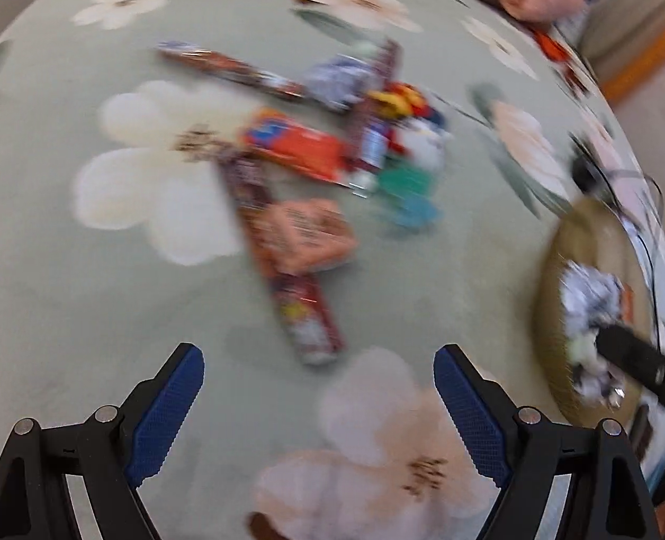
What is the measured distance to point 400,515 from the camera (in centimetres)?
18.8

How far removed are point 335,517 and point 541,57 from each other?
1019 millimetres

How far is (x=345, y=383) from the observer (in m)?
0.21

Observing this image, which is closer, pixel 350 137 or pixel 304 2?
pixel 350 137

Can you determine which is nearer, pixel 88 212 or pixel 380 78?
pixel 88 212

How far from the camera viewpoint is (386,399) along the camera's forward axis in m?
0.21

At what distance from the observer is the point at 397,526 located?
0.604ft

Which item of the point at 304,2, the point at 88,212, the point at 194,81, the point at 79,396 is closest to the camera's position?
the point at 79,396

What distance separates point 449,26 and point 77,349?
68.3cm

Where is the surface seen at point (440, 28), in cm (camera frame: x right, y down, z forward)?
(19.2, -41.1, 42.4)

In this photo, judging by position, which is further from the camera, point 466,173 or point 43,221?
point 466,173

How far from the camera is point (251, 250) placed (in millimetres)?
214

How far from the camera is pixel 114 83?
214 millimetres

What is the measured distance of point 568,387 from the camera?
196mm

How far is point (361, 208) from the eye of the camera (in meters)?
0.25

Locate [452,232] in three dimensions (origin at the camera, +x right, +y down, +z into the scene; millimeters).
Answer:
(106, -32, 273)

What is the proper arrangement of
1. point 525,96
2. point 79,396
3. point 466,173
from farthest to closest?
point 525,96, point 466,173, point 79,396

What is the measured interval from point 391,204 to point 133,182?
19.8 centimetres

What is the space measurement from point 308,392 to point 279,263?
8.4cm

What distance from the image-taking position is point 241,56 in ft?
0.87

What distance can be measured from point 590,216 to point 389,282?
0.26 metres

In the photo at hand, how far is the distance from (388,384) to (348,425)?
0.04 metres

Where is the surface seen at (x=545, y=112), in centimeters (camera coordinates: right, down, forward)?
(39.5, -28.2, 45.1)
